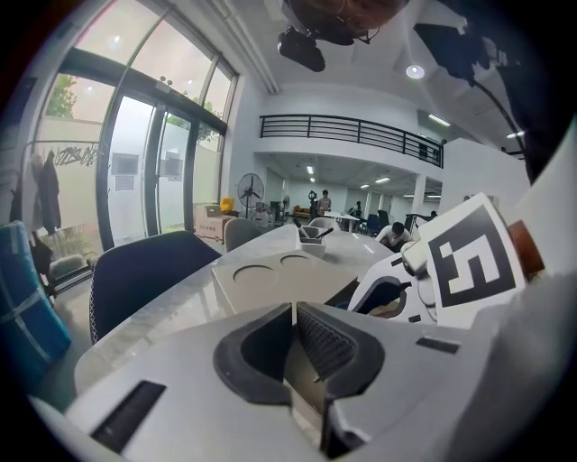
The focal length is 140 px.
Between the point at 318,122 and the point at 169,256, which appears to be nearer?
the point at 169,256

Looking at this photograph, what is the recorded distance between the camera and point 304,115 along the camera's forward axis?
308.7 cm

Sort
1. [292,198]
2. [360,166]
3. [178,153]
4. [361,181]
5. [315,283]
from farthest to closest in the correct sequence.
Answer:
1. [292,198]
2. [361,181]
3. [360,166]
4. [178,153]
5. [315,283]

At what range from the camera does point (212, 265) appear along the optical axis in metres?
0.35

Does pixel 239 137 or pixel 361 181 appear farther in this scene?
pixel 361 181

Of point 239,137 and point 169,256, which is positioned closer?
point 169,256

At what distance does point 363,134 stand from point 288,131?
6.859ft

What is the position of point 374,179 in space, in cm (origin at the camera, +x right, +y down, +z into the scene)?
(324.1, -208.4, 452.2)

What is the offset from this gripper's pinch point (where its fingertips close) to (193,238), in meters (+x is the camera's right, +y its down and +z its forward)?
(-0.286, -0.038, 0.234)

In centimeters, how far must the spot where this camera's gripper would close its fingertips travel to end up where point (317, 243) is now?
35.6

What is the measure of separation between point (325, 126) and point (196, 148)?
3220 millimetres

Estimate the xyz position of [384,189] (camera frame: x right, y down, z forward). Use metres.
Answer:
(4.328, -1.994, 5.346)

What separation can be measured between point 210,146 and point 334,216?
9.738 ft

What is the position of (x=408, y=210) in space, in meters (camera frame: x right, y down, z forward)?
(5.919, -1.134, 5.463)

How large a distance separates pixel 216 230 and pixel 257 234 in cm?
181.9

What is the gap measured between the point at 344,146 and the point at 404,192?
4.41 metres

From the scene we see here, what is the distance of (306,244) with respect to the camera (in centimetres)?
41.4

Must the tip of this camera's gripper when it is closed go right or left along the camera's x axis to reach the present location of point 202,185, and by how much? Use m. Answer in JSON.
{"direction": "left", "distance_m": 1.847}

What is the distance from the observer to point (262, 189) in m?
2.94

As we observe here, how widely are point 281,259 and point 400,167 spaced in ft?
13.91

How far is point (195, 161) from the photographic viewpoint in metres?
2.17

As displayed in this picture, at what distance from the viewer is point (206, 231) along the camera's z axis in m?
2.28

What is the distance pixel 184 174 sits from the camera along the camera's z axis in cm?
198.4

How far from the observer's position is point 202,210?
86.98 inches

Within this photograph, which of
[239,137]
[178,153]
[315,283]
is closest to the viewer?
[315,283]

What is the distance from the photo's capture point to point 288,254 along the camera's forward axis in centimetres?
34.2

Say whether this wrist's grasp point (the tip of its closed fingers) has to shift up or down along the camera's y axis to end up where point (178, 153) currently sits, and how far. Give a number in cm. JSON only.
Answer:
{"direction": "up", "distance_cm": 143.3}
